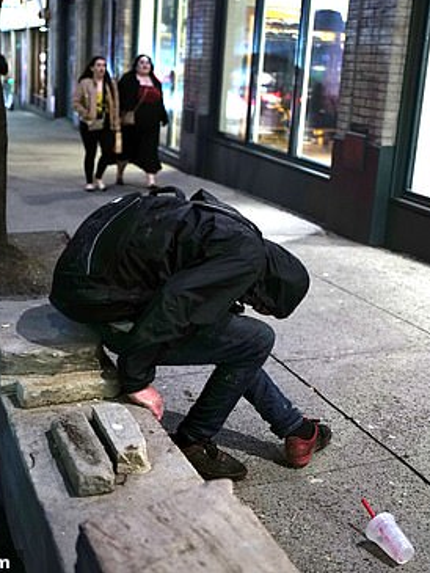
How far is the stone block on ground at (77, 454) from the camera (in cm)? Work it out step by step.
Opposite edges: (63, 415), (101, 495)
Physical size: about 28.7 cm
Size in the image = sqrt((101 - 63)^2 + (495 - 415)^2) = 89 px
Focal length: about 780 px
Distance = focal length * physical size / size in the image = 780 * 28.7 / 89 = 251.5 cm
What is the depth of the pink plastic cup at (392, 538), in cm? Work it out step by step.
Opposite edges: (370, 518), (414, 556)
Physical size: about 22.0 cm
Size in the image = sqrt((414 - 370)^2 + (556 - 518)^2) = 58 px
Distance = focal length * physical size / size in the image = 780 * 22.0 / 58 = 295.9 cm
